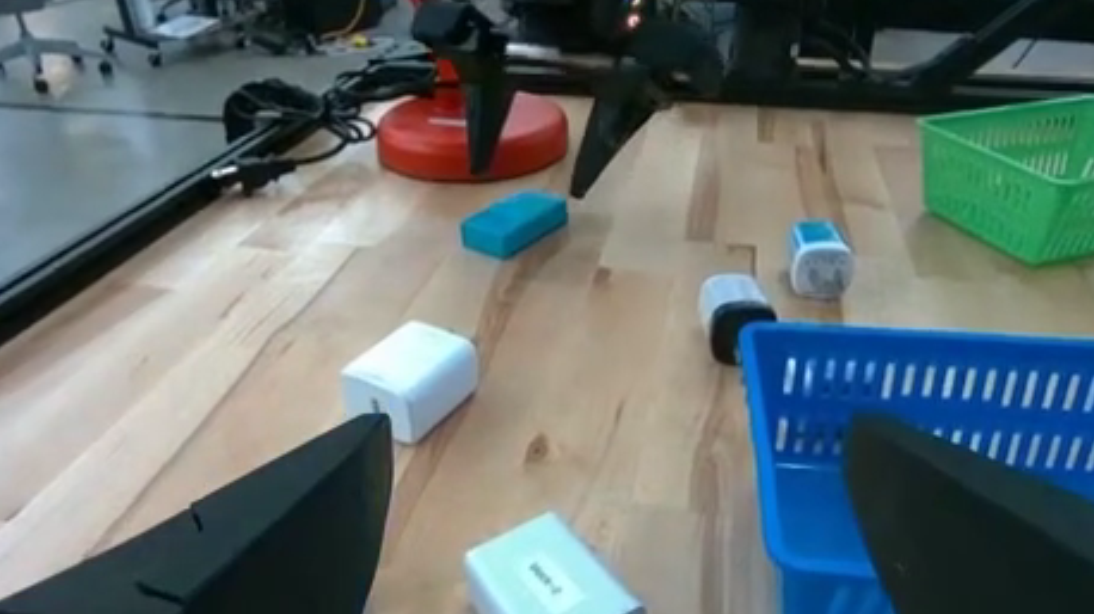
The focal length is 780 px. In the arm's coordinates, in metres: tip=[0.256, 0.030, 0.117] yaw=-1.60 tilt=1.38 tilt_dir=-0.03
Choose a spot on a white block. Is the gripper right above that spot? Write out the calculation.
White block: at (409, 376)
Spot straight below the gripper: below the picture
Error right in the picture ≈ -0.070 m
Error up in the picture ≈ 0.163 m
Picture right, in the arm's axes = (cos(yaw), sin(yaw)) = (cos(-1.60), sin(-1.60)) = (-0.029, -1.000)
Picture up, in the arm's axes = (-sin(yaw), cos(yaw)) = (1.000, -0.029)
Move = error right × picture right + error up × picture up = -0.070 × (-0.029, -1.000) + 0.163 × (1.000, -0.029) = (0.165, 0.065) m
Target = tip + move = (0.256, 0.030) + (0.165, 0.065) = (0.421, 0.095) m
Distance to move = √(0.165² + 0.065²) = 0.177 m
Lined up (within 0.02 m)? 0.177 ≥ 0.02, so no
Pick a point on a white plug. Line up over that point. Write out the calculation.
White plug: at (552, 608)
Spot straight below the gripper: below the picture
Error right in the picture ≈ -0.014 m
Error up in the picture ≈ 0.059 m
Picture right, in the arm's axes = (cos(yaw), sin(yaw)) = (cos(-1.60), sin(-1.60)) = (-0.029, -1.000)
Picture up, in the arm's axes = (-sin(yaw), cos(yaw)) = (1.000, -0.029)
Move = error right × picture right + error up × picture up = -0.014 × (-0.029, -1.000) + 0.059 × (1.000, -0.029) = (0.059, 0.012) m
Target = tip + move = (0.256, 0.030) + (0.059, 0.012) = (0.315, 0.042) m
Distance to move = √(0.059² + 0.012²) = 0.060 m
Lined up to begin with (within 0.02 m)? 0.060 ≥ 0.02, so no
